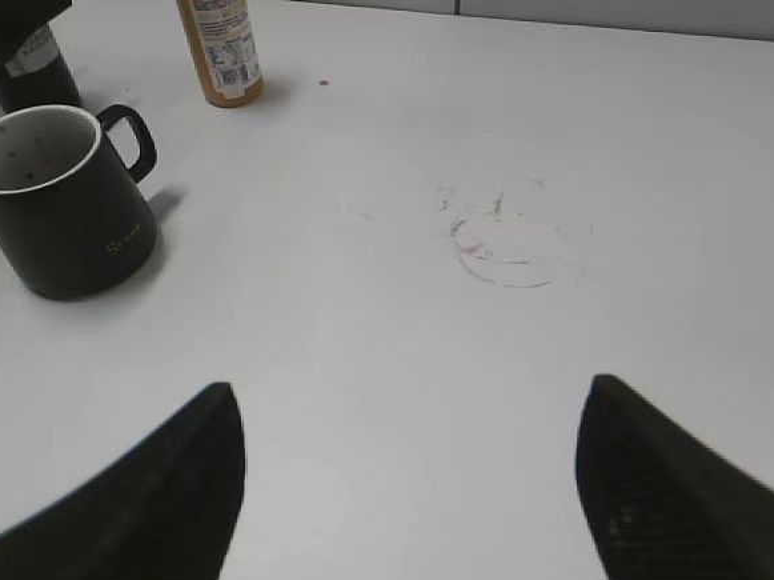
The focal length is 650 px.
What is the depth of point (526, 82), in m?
0.562
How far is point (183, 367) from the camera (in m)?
0.381
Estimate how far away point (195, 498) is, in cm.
9.6
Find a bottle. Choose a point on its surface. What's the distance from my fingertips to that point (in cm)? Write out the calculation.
Where the fingertips would meet: at (414, 433), depth ≈ 12.1 cm
Bottle: at (219, 27), depth ≈ 49.4 cm
Ahead = object depth - fingertip depth = 49.4 - 12.1 = 37.3 cm
Right of the fingertips ≈ -15.0 cm
Down from the fingertips ≈ -22.7 cm
Total distance = √(ahead² + right² + down²) = √(37.3² + (-15.0)² + (-22.7)²) = 46.2 cm
